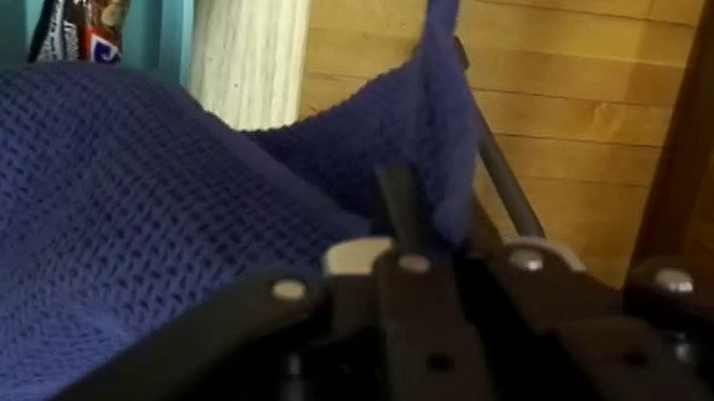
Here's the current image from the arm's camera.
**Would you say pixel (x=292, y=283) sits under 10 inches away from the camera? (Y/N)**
Y.

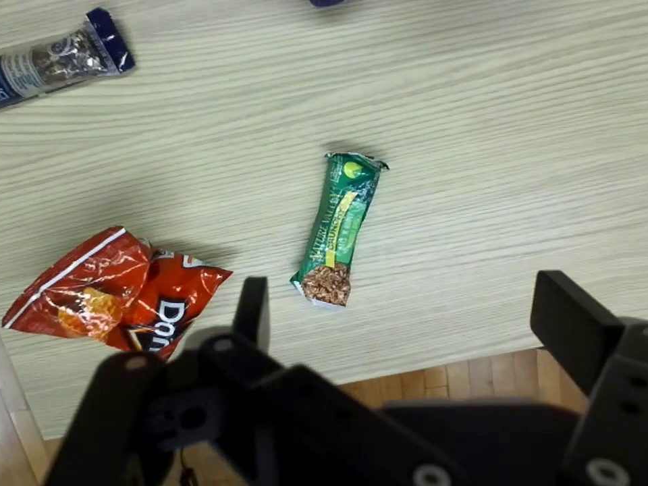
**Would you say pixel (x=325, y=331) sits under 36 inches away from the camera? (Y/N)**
Y.

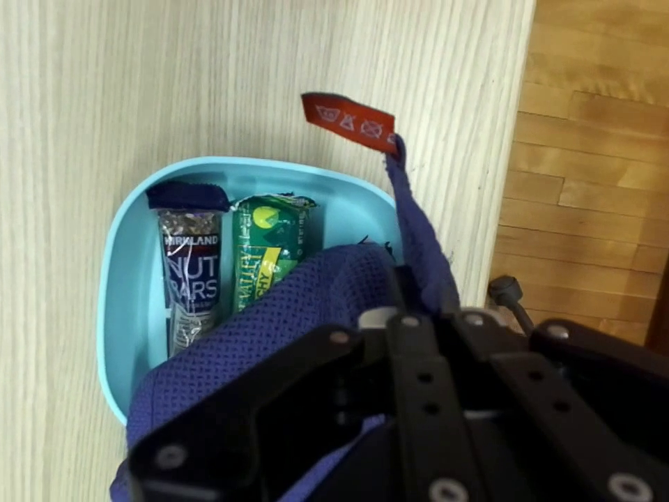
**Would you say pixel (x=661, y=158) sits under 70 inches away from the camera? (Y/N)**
Y.

